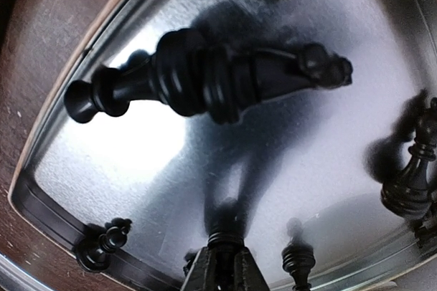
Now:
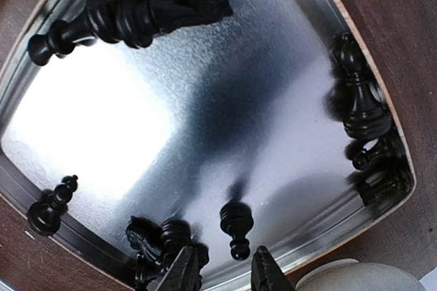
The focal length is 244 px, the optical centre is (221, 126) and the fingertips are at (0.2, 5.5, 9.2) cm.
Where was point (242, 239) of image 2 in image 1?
[304, 284]
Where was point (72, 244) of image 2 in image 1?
[120, 276]
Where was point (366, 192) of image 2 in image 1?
[422, 236]
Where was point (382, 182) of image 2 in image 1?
out of view
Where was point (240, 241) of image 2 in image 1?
[302, 286]
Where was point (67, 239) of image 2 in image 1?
[115, 271]
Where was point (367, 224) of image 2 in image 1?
[416, 263]
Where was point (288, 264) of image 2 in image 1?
out of view
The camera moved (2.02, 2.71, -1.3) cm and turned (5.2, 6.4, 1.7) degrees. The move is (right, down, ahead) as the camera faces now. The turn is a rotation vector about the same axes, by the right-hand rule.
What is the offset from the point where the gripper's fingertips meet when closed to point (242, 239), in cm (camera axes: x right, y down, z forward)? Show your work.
Same point in image 1: (304, 284)
Lens distortion: too large to triangulate
Estimated depth: about 9.8 cm
Right of the camera: about 0.9 cm
Down from the camera: about 4.9 cm
Offset = (right, down, depth) - fingertips = (0.9, 4.9, 9.8) - (0.2, 5.5, 9.2) = (0.7, -0.6, 0.6) cm
If I closed now, would that point be between the fingertips? maybe
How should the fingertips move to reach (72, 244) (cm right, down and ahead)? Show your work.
Same point in image 1: (120, 276)
Lens distortion: too large to triangulate
Estimated depth: about 10.7 cm
Right of the camera: about -8.3 cm
Down from the camera: about 6.6 cm
Offset = (right, down, depth) - fingertips = (-8.3, 6.6, 10.7) - (0.2, 5.5, 9.2) = (-8.5, 1.1, 1.5) cm
If I closed now, would that point be between the fingertips? no
